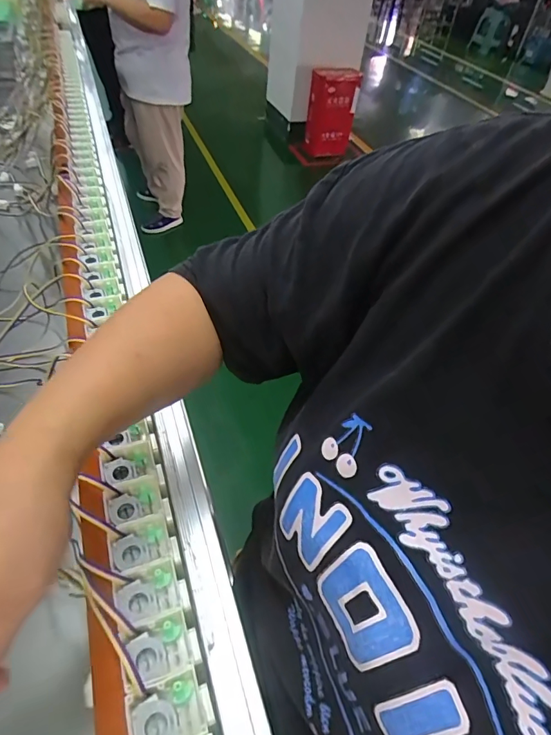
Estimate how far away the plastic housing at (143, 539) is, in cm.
33.3
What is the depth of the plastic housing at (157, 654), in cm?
29.3
